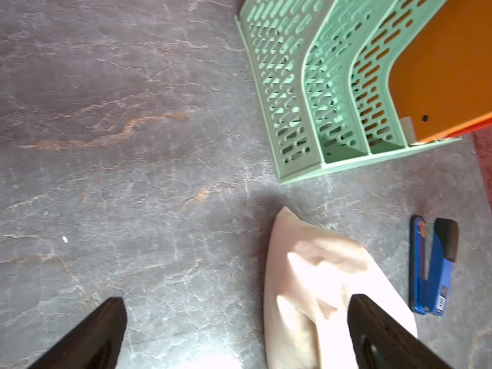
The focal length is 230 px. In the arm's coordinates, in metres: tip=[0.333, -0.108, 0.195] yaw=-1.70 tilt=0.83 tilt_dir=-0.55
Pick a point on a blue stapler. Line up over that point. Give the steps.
Blue stapler: pixel (430, 289)
Going straight down, the gripper lands at: (169, 267)
Offset right in the picture ~ 0.407 m
Offset up in the picture ~ -0.046 m
Picture right, in the arm's axes = (cos(yaw), sin(yaw)) = (cos(-1.70), sin(-1.70)) = (-0.129, -0.992)
Picture up, in the arm's axes = (-sin(yaw), cos(yaw)) = (0.992, -0.129)
Move = offset right * picture right + offset up * picture up = 0.407 * (-0.129, -0.992) + (-0.046) * (0.992, -0.129) = (-0.098, -0.398) m
Target = tip + move = (0.333, -0.108) + (-0.098, -0.398) = (0.235, -0.506) m
Length of the move = sqrt((-0.098)**2 + (-0.398)**2) = 0.410 m
Lined up before moving (within 0.02 m)? 0.410 >= 0.02, so no
